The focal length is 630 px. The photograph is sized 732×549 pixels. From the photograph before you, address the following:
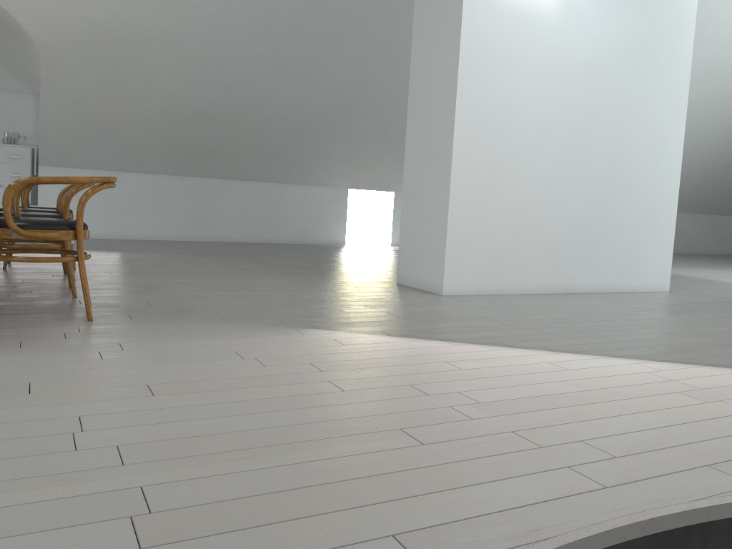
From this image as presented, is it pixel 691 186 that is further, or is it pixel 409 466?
pixel 691 186

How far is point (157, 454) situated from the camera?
1604 millimetres

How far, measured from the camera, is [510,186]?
5107 mm

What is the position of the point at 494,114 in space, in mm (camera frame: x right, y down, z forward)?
(1005, -1102, 4961)

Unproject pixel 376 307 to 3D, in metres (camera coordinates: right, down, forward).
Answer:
(0.07, 0.34, 4.12)

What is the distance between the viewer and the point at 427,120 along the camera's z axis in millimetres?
5131

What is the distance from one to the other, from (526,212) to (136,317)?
10.6 feet

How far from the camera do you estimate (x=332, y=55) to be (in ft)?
24.8

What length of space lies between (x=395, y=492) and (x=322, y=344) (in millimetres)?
1528

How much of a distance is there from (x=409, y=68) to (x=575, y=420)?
6654 millimetres

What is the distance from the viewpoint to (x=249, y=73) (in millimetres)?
7498

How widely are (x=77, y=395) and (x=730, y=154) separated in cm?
1300

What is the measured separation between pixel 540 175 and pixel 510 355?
105 inches

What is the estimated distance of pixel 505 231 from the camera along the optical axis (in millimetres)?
5131

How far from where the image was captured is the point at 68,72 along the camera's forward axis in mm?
6885

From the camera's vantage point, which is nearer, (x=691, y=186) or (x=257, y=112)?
(x=257, y=112)

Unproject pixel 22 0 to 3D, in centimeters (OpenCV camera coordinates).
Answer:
(-327, -243, 604)

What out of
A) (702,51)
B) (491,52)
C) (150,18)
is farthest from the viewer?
(702,51)

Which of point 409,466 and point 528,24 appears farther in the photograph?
point 528,24

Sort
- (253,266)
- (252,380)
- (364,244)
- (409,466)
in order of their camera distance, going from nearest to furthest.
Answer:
(409,466), (252,380), (253,266), (364,244)

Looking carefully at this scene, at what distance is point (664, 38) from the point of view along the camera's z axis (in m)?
5.77

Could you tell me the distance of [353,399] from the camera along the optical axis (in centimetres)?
215

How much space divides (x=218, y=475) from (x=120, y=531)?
30 centimetres
